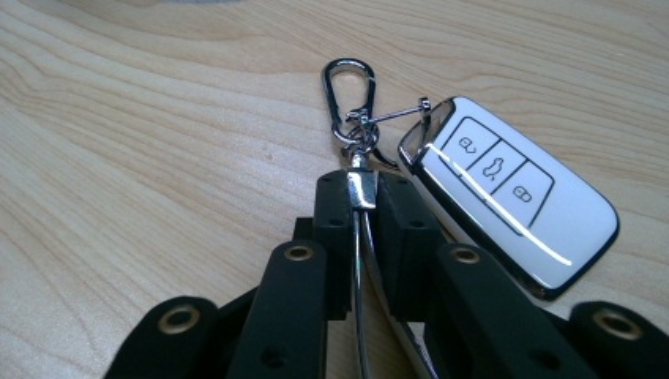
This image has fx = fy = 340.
Estimate the camera's range to the spot at (38, 310). Don't use digits.
Ten centimetres.
Tell me how far into the scene the spot at (586, 161) sits, measured from the camera. Don't use digits.
Twelve centimetres.
How much depth separates the spot at (163, 318) from the spot at (117, 160)? Don't use digits.
Seven centimetres.
What's the z-distance of the spot at (97, 286) from the camera? Don't use digits.
Ten centimetres.
Is the spot at (108, 116) further back in the scene than the spot at (40, 288)?
Yes.
How far is it from the spot at (38, 310) over to the spot at (586, 161)? Don't use digits.
Nineteen centimetres.
What's the 3D distance the spot at (163, 318) to the spot at (117, 160)? Don't use digits.
Nine centimetres.
